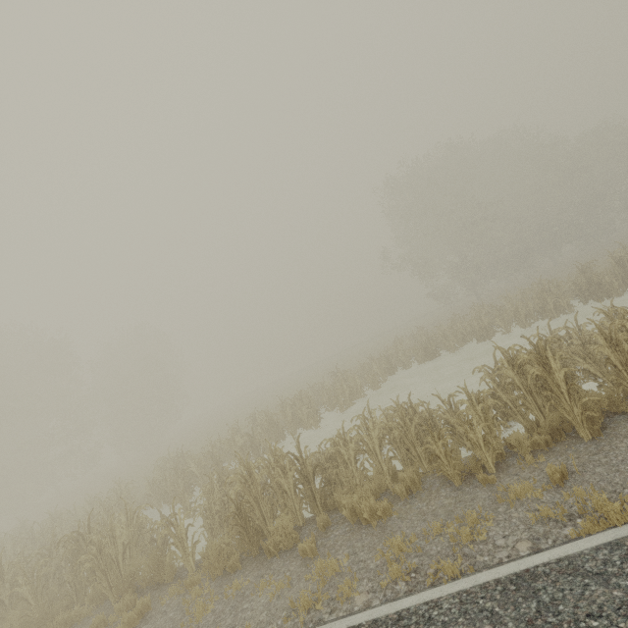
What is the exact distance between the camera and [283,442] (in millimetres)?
16422

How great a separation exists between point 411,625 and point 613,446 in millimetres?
4365

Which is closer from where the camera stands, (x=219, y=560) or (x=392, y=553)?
(x=392, y=553)

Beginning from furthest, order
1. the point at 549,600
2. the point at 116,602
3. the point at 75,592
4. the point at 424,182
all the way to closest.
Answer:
the point at 424,182
the point at 75,592
the point at 116,602
the point at 549,600

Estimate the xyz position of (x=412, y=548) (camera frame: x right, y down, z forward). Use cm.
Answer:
(158, 374, 502)

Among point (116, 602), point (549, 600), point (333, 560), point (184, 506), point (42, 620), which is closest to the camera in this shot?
point (549, 600)

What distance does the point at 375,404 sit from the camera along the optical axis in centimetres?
1709

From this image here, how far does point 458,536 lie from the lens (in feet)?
15.9

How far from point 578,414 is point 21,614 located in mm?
13572

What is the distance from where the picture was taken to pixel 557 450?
18.8 feet

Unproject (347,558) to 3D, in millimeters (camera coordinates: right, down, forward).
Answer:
(584, 4221, 5414)

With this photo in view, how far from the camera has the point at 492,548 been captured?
4.34 metres

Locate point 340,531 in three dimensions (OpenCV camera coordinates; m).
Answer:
(0.54, 4.35, 6.29)

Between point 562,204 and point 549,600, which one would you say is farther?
point 562,204

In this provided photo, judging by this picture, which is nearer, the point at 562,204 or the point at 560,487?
the point at 560,487

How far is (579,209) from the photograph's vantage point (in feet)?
112

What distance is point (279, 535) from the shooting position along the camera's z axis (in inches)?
262

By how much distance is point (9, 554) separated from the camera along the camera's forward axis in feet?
38.8
